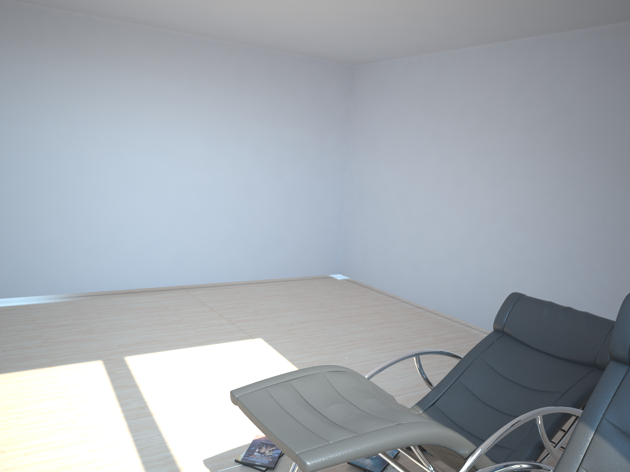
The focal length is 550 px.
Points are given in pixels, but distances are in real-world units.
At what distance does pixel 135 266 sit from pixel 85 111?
1754mm

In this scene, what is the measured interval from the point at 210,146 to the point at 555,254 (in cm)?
393

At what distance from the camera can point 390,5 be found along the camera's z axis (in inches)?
174

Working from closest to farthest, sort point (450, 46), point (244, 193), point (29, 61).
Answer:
1. point (29, 61)
2. point (450, 46)
3. point (244, 193)

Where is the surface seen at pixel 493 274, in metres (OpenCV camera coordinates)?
(1.82, 0.39, 5.55)

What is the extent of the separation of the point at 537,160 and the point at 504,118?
1.88 ft

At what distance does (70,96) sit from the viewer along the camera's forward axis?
18.2ft

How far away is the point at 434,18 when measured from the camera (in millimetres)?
4725

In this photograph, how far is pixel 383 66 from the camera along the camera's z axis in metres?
6.91

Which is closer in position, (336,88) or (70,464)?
(70,464)

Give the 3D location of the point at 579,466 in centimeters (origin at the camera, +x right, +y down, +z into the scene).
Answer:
(96, 83, 197)

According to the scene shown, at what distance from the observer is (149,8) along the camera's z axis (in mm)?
5075

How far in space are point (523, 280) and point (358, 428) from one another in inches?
147

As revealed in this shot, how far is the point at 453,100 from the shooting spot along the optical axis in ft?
19.5

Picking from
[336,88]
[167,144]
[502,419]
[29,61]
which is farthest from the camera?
[336,88]

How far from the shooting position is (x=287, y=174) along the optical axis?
7080 mm

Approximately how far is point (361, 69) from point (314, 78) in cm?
69

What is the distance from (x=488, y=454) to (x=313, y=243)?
5.06 meters

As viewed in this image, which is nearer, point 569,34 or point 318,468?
point 318,468

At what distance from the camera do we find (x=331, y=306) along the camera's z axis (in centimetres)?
622

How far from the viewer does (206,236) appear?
21.7 feet

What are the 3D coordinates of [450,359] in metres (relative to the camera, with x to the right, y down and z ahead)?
(1.20, 1.09, 4.82)

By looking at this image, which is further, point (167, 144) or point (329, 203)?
point (329, 203)
